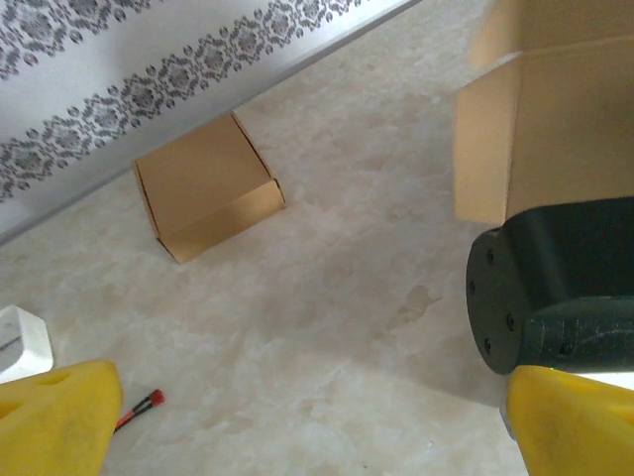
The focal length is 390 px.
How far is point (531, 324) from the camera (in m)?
0.127
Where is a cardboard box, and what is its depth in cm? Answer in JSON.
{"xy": [208, 185], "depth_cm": 46.6}
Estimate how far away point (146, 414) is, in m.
0.382
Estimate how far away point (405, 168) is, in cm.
49.0
